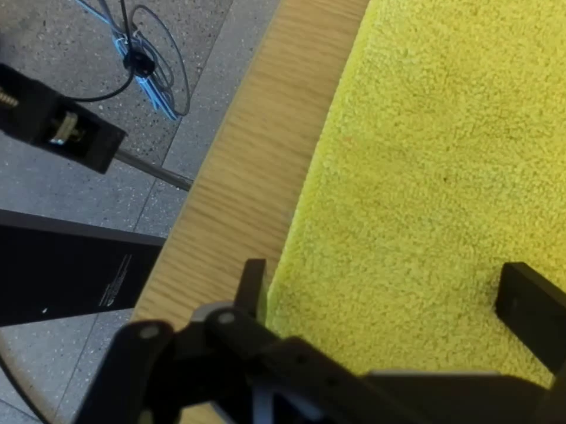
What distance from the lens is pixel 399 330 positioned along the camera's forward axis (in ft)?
0.53

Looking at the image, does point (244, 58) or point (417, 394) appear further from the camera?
point (244, 58)

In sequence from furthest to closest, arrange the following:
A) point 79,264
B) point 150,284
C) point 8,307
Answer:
point 79,264, point 8,307, point 150,284

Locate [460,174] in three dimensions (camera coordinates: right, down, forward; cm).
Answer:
(6.8, -1.4, 16.2)

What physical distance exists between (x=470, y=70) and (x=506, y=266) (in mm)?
76

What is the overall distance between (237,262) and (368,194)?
60 millimetres

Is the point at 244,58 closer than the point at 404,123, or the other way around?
the point at 404,123

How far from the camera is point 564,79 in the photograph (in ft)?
0.52

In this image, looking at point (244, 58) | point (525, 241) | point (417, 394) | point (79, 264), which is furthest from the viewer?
point (244, 58)

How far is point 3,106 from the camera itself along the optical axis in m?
0.17

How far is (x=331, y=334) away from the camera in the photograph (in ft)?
0.54

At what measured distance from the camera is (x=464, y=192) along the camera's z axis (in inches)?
6.33

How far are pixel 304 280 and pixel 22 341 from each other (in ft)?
3.54

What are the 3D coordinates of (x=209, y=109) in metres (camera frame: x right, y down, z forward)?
(-0.170, -0.236, 1.009)

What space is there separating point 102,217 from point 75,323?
0.25m

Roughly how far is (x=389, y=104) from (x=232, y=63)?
911 mm

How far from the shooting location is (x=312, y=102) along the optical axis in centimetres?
18.1

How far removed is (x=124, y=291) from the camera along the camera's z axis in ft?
1.62

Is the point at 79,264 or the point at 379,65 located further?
the point at 79,264

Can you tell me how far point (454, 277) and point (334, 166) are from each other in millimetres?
62

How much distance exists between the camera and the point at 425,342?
15.8cm

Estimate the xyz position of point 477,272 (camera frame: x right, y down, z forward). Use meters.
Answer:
(0.072, 0.023, 0.157)

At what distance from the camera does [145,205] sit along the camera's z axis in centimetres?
101.1
